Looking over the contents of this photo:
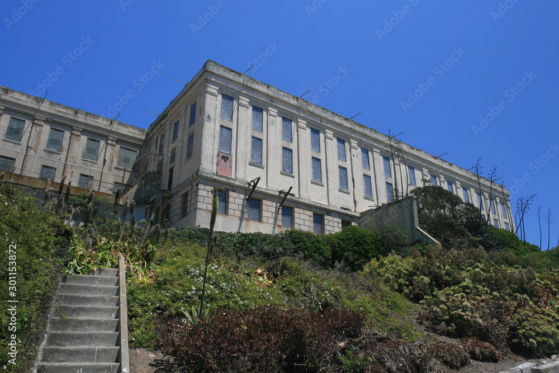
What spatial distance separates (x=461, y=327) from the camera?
959 centimetres

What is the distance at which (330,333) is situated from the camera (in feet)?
24.6

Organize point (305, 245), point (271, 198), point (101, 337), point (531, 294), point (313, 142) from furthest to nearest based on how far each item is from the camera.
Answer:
point (313, 142) → point (271, 198) → point (305, 245) → point (531, 294) → point (101, 337)

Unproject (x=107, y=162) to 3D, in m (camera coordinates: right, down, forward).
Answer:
(-12.10, -1.69, 28.31)

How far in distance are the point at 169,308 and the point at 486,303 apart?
7961mm

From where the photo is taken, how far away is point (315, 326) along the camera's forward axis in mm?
7145

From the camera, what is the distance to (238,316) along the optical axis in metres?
7.21

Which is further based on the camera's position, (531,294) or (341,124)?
(341,124)

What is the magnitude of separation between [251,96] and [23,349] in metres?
21.0

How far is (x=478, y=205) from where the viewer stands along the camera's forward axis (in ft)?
131

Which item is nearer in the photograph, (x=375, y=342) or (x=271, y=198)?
(x=375, y=342)

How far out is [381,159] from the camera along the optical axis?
102 ft

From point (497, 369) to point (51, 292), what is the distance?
831cm

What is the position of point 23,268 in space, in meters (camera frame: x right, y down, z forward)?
(-3.65, 1.17, 5.73)

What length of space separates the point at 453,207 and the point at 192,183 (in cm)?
1553

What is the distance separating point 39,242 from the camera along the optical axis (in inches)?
258

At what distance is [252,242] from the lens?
1723 cm

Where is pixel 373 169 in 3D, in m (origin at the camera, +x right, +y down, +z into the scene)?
(6.96, -1.25, 29.88)

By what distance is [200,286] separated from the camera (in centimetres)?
919

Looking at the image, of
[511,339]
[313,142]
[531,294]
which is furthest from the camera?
[313,142]

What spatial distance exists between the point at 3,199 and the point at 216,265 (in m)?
5.10

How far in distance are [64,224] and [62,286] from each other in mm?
1327

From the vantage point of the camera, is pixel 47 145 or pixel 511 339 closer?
pixel 511 339
